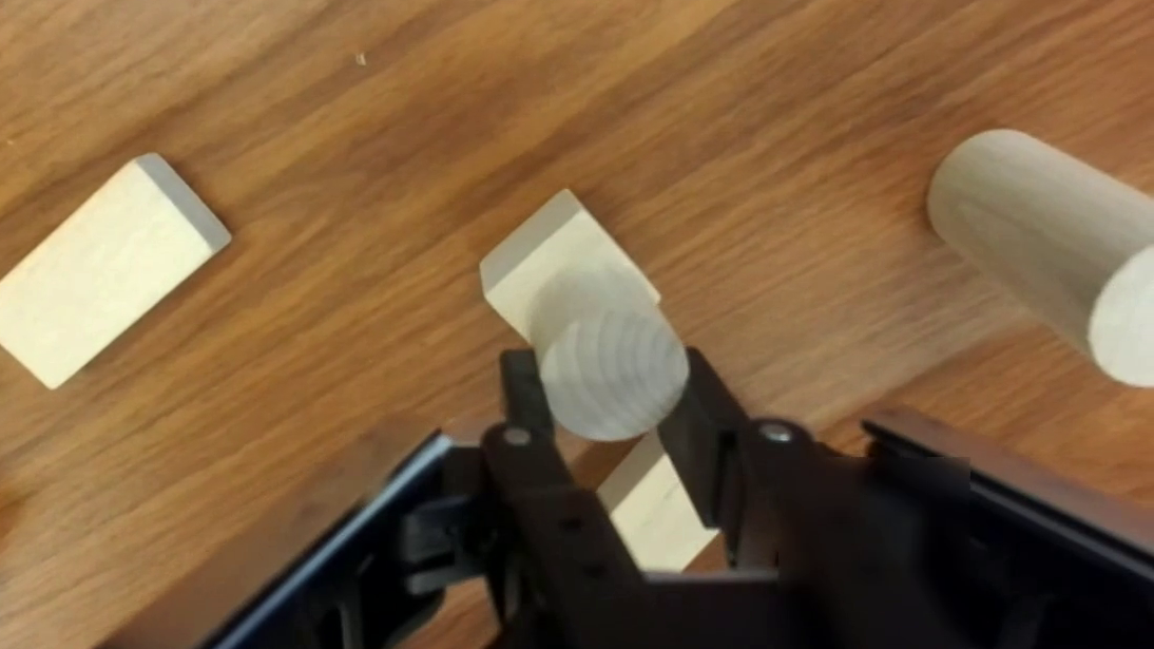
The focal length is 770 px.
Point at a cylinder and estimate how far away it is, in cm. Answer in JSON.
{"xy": [603, 338], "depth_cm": 14.9}
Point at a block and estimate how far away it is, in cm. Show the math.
Location: (139, 237)
Edges: (11, 352), (191, 191)
Size in the image = √((191 − 11)² + (352 − 191)²) = 241 px
True size ≈ 6.1 cm
Distance from the camera = focal length × true size ÷ size in the image = 770 × 6.1 ÷ 241 = 19.5 cm
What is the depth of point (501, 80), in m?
0.19
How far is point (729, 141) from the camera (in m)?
0.19
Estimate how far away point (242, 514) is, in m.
0.23
